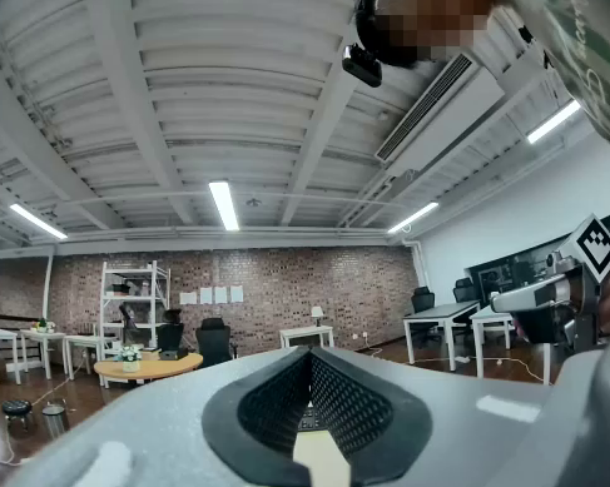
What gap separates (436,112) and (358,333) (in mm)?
3855

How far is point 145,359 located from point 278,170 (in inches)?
104.27

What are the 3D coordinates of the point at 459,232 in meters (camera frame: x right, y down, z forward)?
(3.392, -0.287, 3.475)

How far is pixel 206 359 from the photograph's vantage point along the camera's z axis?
7.126ft

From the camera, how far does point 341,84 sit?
3.986ft

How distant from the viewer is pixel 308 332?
9.139ft

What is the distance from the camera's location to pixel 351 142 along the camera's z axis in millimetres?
2130

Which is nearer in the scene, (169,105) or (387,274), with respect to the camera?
(169,105)

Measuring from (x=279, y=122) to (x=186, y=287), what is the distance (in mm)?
3017

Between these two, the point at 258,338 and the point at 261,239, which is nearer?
the point at 258,338

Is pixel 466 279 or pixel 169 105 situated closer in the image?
pixel 169 105

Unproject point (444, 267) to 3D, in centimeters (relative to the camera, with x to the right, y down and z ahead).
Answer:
(326.8, 52.9, 381.1)

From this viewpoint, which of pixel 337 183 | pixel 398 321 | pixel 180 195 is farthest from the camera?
pixel 398 321

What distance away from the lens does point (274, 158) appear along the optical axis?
2.288m

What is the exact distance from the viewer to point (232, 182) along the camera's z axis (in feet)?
8.510

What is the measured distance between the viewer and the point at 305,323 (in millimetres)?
3371

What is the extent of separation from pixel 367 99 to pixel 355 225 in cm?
273.3

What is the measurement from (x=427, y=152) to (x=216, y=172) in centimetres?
268.7

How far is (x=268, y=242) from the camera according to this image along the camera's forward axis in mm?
3656

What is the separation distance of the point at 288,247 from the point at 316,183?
1467 millimetres

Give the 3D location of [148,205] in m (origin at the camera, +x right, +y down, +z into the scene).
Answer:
(-2.665, -0.672, 2.670)

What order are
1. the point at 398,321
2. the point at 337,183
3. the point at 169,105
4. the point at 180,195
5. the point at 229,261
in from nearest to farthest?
the point at 169,105 → the point at 180,195 → the point at 337,183 → the point at 229,261 → the point at 398,321

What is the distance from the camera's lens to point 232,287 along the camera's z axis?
10.626 feet
